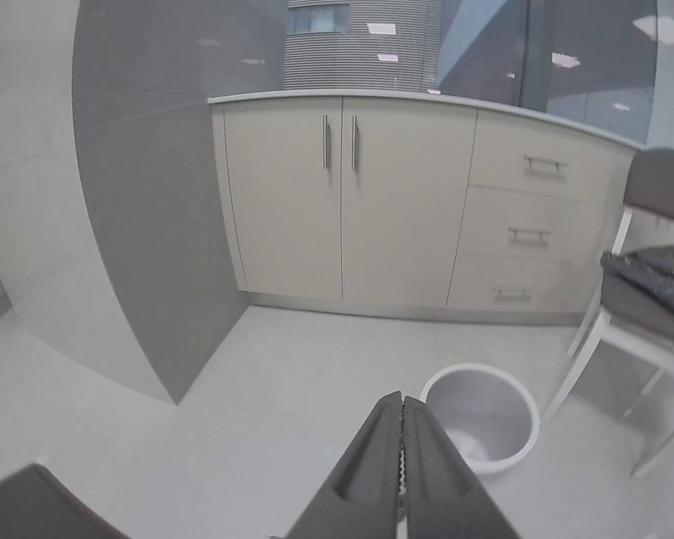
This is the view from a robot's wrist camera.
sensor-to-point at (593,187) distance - 0.564 m.
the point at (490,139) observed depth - 0.601 m.
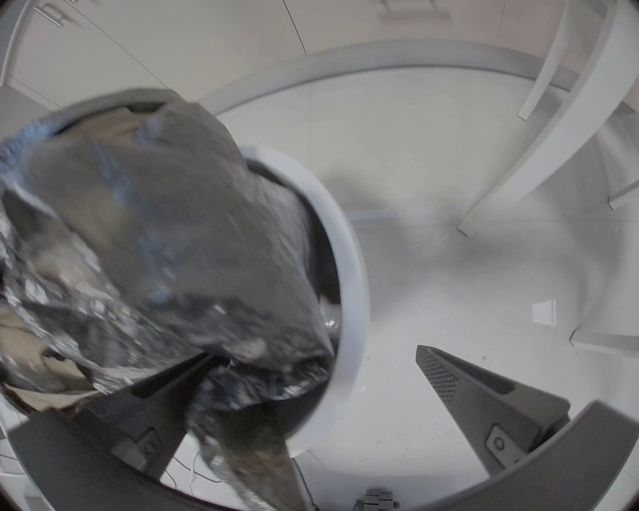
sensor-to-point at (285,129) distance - 0.419 m.
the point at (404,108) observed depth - 0.344 m.
